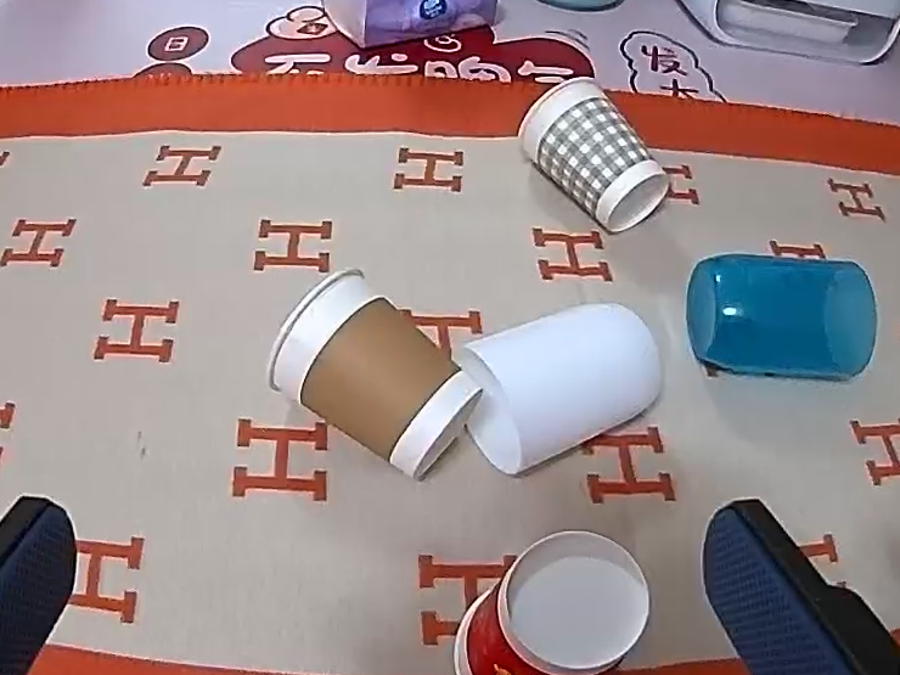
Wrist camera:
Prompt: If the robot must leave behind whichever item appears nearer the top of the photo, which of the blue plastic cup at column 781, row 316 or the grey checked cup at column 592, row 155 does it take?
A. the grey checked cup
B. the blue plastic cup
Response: B

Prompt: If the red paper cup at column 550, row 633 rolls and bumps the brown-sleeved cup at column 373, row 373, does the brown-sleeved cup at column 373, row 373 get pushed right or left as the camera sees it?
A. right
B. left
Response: B

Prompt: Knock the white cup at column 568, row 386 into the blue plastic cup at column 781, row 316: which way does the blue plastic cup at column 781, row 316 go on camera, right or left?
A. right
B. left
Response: A

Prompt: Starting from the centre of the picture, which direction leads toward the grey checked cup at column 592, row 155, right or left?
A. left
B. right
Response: B

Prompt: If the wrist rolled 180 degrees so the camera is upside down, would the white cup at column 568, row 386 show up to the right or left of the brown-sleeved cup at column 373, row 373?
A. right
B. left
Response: B

